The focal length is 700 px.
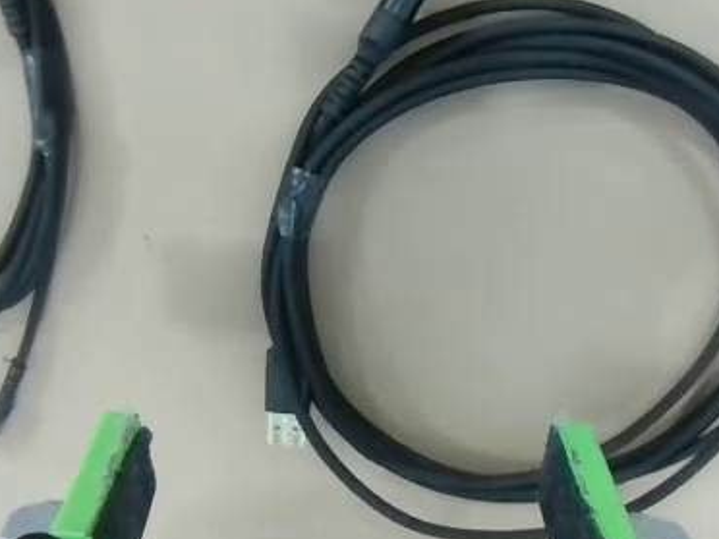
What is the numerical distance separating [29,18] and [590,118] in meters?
0.18

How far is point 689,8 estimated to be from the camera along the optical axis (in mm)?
181

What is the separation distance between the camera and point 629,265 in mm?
207

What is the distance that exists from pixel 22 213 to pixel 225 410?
0.10m

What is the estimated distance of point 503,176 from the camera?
0.673 ft

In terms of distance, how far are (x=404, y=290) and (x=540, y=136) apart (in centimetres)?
6.4

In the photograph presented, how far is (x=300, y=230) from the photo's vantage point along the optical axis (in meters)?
0.21

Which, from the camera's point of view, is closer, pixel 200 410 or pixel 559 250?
pixel 559 250

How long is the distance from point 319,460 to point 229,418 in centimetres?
3.6

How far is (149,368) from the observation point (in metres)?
0.24

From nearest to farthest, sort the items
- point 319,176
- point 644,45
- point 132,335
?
1. point 644,45
2. point 319,176
3. point 132,335

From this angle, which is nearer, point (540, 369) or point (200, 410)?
point (540, 369)

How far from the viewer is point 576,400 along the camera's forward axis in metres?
0.22

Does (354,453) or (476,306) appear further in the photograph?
(354,453)

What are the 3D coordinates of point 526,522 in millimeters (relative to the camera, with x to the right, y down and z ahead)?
(60, 93, 240)

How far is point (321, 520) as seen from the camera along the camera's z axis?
9.92 inches

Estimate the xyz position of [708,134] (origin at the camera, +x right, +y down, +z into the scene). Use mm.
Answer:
(105, -41, 191)

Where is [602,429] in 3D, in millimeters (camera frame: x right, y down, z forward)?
(82, 55, 225)

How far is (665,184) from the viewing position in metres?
0.20

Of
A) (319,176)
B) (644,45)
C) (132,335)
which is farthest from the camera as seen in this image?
(132,335)

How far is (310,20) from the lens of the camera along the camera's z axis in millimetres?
200

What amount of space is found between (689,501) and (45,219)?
0.25m

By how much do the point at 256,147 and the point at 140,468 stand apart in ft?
0.37
